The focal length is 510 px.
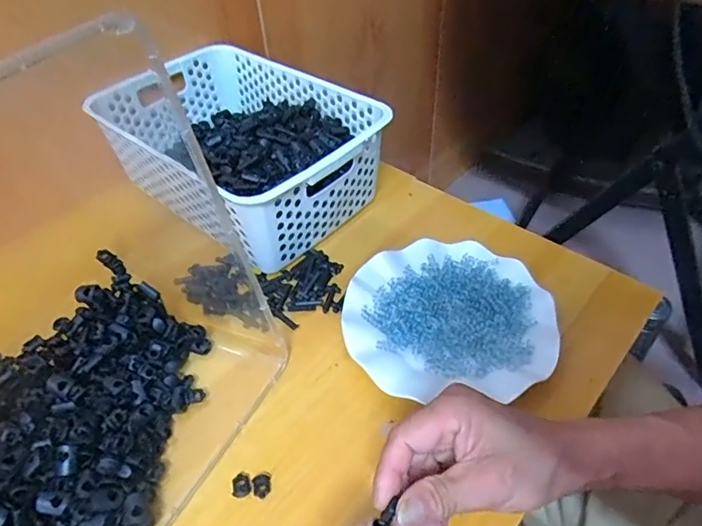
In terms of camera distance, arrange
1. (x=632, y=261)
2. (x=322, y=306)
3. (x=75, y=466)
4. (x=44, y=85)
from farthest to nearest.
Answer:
(x=632, y=261) > (x=44, y=85) > (x=322, y=306) > (x=75, y=466)

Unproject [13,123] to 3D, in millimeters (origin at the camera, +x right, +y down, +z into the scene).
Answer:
(-387, -160, 587)

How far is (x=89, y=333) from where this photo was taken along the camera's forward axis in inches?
16.63

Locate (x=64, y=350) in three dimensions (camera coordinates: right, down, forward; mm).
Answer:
(-228, 70, 409)

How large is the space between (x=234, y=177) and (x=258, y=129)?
2.88 inches

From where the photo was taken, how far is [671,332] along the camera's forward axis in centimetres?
103.7

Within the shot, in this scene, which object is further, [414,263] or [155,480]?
[414,263]

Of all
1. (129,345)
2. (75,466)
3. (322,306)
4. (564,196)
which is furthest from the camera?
(564,196)

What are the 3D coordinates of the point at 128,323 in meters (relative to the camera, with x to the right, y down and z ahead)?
(-0.191, 0.052, 0.440)

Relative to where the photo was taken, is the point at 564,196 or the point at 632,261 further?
the point at 564,196

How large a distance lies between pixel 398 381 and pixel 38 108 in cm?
51.4

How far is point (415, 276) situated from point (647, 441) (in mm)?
241

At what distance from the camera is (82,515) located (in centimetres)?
35.1

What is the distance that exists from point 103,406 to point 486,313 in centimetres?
32.8

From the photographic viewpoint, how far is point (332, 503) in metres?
0.369

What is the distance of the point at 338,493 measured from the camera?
37.3 cm

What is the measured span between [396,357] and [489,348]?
0.267 feet

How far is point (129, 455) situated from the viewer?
379 mm

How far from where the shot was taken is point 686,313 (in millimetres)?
1038

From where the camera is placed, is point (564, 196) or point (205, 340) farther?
point (564, 196)

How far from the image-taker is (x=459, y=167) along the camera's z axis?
1.489 m

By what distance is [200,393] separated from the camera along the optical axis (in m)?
0.432

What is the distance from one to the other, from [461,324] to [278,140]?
0.273 meters
